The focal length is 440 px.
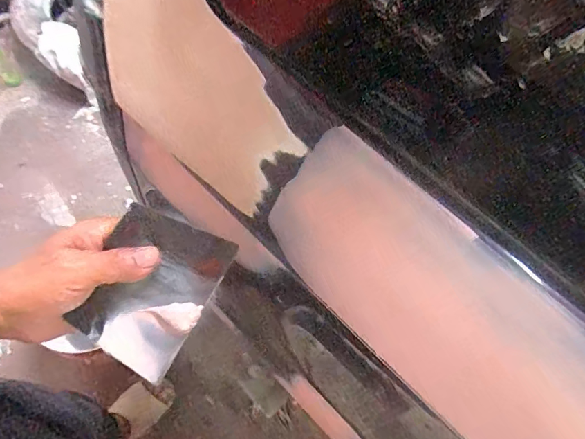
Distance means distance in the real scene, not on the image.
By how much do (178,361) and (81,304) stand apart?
0.977 metres

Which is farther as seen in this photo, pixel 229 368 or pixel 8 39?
pixel 8 39

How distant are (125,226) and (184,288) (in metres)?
0.064

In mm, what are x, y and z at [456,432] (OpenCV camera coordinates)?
(127, 165, 340)

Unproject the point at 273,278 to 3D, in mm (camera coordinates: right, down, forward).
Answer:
(-18, 57, 420)

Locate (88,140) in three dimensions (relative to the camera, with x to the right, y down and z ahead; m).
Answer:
(-0.738, -0.286, 1.582)

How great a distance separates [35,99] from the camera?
5.254ft

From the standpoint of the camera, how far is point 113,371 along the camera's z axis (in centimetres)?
117.5

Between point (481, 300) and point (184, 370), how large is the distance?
111.6cm

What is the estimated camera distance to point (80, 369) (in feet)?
3.736

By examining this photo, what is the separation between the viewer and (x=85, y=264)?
0.986ft

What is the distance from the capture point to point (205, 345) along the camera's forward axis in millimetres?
1240

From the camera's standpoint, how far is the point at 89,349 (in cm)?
100.7

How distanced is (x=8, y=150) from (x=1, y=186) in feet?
0.451

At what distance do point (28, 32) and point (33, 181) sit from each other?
1.654 ft

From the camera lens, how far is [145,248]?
32.3 cm

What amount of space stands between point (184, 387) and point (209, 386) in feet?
0.221

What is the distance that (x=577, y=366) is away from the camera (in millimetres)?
250

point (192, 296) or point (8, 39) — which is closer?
point (192, 296)

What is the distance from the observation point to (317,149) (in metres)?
0.287

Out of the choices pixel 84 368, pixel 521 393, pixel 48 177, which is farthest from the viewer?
pixel 48 177

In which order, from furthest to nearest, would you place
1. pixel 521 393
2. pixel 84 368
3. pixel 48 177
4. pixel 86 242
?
pixel 48 177, pixel 84 368, pixel 86 242, pixel 521 393

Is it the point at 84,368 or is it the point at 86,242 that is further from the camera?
the point at 84,368
